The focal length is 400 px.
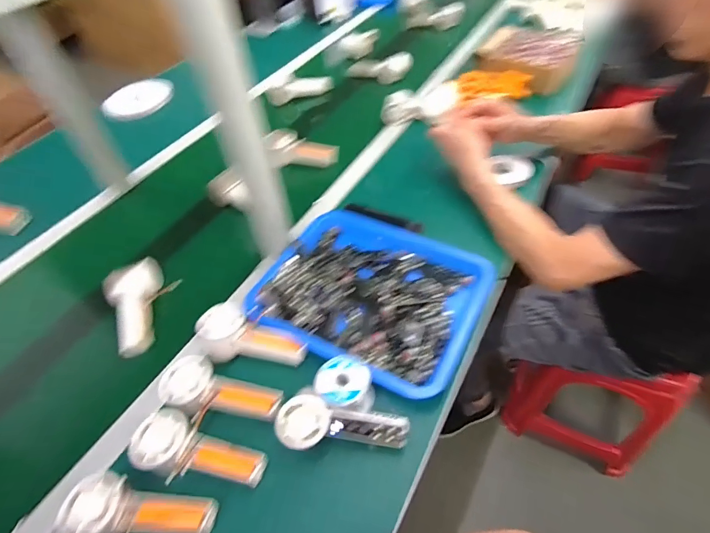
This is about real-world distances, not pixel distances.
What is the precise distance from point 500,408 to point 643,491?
54.0 cm

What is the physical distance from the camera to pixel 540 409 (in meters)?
1.124

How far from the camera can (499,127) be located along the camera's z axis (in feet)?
2.439

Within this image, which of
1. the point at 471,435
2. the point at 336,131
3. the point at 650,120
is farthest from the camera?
the point at 471,435

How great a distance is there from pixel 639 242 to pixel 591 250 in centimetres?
15.0

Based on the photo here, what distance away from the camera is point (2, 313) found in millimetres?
781

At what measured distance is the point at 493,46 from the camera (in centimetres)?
111.4

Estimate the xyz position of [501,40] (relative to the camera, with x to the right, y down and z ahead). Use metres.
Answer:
(0.412, -0.630, 1.114)

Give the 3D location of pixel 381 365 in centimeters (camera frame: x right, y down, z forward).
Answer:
(3.8, 13.6, 54.7)

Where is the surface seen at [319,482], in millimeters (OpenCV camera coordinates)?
(-44, 274, 507)

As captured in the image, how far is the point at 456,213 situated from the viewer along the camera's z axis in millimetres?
743

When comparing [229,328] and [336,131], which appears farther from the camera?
[336,131]

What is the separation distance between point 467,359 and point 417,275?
0.157 meters

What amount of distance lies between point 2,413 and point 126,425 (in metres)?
0.213

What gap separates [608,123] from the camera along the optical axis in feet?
2.713

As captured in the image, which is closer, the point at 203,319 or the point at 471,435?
the point at 203,319

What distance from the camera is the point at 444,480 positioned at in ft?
3.840

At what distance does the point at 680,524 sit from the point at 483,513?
1.929ft

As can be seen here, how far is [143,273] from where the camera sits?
0.661 metres

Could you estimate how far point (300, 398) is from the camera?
478mm

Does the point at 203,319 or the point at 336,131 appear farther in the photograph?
the point at 336,131

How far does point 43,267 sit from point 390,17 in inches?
58.99

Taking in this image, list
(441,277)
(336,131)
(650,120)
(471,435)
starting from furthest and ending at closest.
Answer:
(471,435) → (336,131) → (650,120) → (441,277)
